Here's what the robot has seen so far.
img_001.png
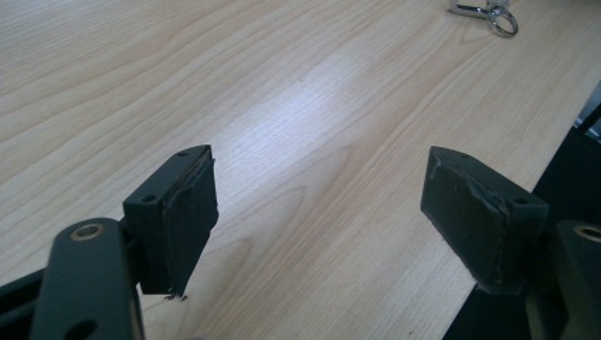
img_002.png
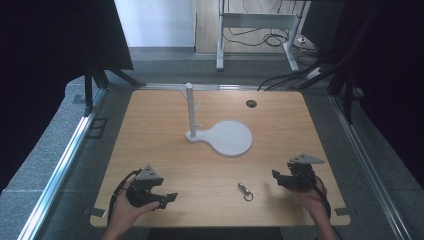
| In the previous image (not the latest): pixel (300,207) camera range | 0.163 m |
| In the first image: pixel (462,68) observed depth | 0.228 m |
